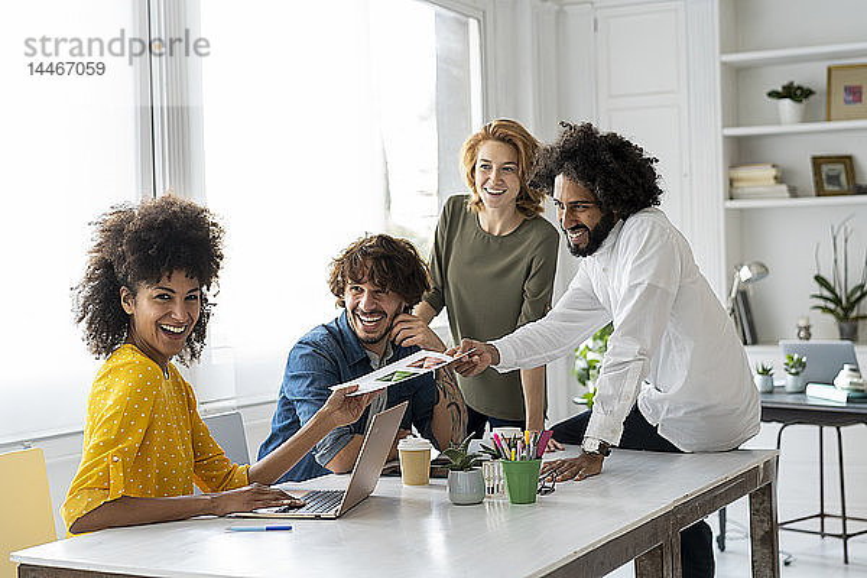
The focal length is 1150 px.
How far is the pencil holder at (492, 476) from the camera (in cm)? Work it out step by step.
Opposite edges: (491, 460), (496, 497)
Real size: about 7.7 cm
Apparent size = sqrt((496 - 491)^2 + (497 - 460)^2) = 37 px
Distance = focal length * real size / apparent size = 1150 * 7.7 / 37 = 239.3 cm
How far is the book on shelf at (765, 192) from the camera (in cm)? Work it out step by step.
Opposite edges: (730, 193), (793, 190)
Real size: about 30.1 cm
Apparent size = sqrt((793 - 730)^2 + (193 - 190)^2) = 63 px
Distance = focal length * real size / apparent size = 1150 * 30.1 / 63 = 549.4 cm
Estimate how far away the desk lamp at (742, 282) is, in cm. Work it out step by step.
Opposite edges: (767, 266), (726, 308)
Real size: about 25.1 cm
Apparent size = sqrt((767 - 726)^2 + (308 - 266)^2) = 59 px
Distance = focal length * real size / apparent size = 1150 * 25.1 / 59 = 489.2 cm
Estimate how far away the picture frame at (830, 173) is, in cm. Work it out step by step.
Opposite edges: (812, 175), (855, 175)
Real size: about 20.7 cm
Apparent size = 855 - 812 = 43 px
Distance = focal length * real size / apparent size = 1150 * 20.7 / 43 = 553.6 cm
